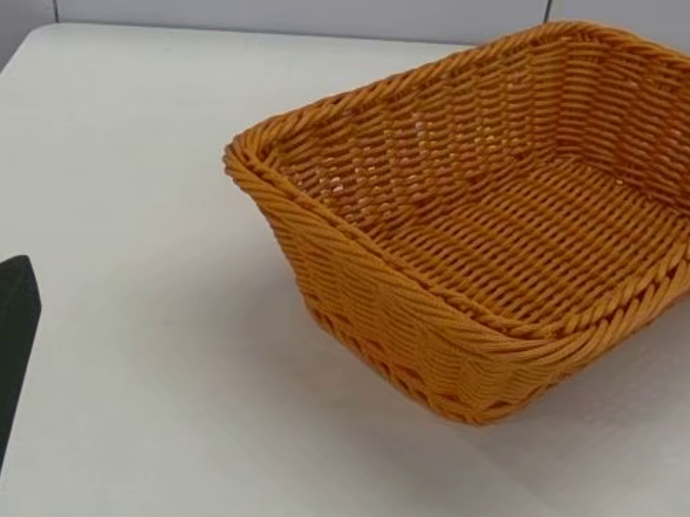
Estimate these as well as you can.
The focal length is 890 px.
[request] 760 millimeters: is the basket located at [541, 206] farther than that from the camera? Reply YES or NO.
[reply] NO
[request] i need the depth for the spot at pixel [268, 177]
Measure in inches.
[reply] About 15.3 inches.
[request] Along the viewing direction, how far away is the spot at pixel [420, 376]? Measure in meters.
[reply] It's 0.388 meters away.
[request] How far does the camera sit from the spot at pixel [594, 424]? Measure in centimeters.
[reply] I'd say 41.1 centimeters.
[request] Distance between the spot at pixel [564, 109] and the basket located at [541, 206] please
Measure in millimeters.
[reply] I'd say 79 millimeters.
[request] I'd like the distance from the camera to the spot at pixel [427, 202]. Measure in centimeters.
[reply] 52.6 centimeters.
